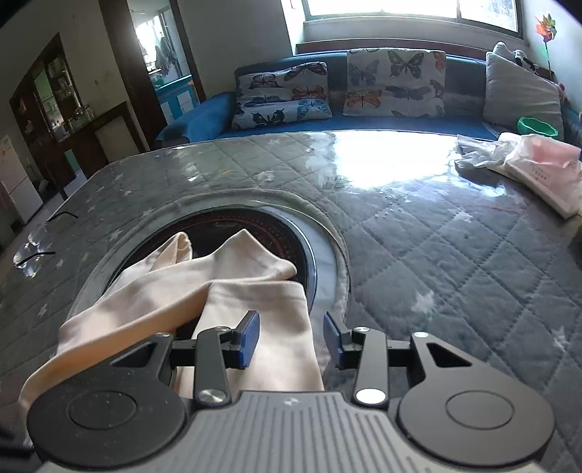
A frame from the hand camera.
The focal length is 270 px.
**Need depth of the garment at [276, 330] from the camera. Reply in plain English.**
Its depth is about 0.15 m.

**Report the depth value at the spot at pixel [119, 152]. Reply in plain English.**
That's 2.40 m.

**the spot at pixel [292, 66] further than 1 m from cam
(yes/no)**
yes

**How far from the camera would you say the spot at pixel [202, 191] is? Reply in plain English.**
I'd say 0.35 m.

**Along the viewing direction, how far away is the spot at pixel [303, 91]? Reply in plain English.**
Approximately 1.42 m.

